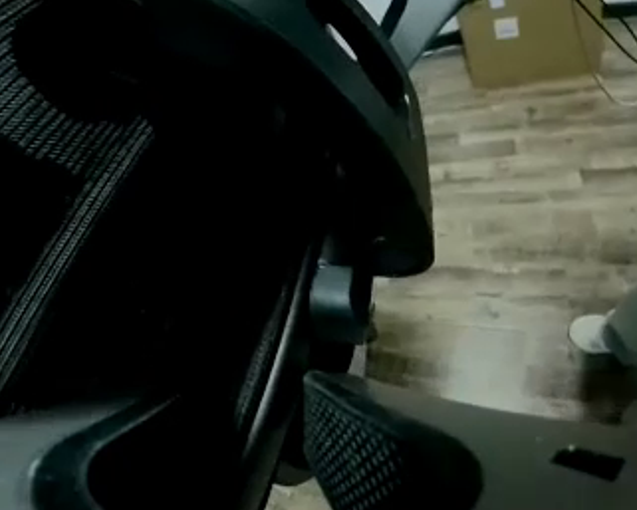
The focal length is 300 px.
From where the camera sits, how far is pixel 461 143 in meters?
1.34

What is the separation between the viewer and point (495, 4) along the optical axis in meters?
1.05

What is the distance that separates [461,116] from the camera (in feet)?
4.65

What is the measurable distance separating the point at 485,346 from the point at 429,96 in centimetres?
137.4

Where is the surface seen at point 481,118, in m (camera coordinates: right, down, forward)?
(0.826, -0.648, 1.356)

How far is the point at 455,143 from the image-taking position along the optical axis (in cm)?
135.6

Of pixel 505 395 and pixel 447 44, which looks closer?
pixel 505 395

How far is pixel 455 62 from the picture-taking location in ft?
5.40

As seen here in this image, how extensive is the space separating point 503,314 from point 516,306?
0.174 feet

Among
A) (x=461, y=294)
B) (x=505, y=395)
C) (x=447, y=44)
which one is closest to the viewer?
(x=505, y=395)

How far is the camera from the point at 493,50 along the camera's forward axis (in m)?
1.24

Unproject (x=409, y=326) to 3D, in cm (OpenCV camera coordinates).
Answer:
(32.1, 24.9, 105.4)

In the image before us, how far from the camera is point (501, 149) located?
1228 millimetres

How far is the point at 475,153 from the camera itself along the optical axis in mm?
1280

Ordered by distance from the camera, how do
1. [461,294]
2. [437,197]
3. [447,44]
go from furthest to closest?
[447,44] → [437,197] → [461,294]

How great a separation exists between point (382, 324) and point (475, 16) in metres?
1.44

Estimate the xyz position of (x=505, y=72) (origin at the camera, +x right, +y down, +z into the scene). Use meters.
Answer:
(0.999, -0.894, 1.313)

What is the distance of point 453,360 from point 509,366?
0.17 metres

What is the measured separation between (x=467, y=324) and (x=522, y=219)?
0.45 m

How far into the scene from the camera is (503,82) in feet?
4.46

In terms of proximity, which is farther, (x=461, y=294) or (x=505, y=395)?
(x=461, y=294)

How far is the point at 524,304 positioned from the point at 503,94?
110.0 cm
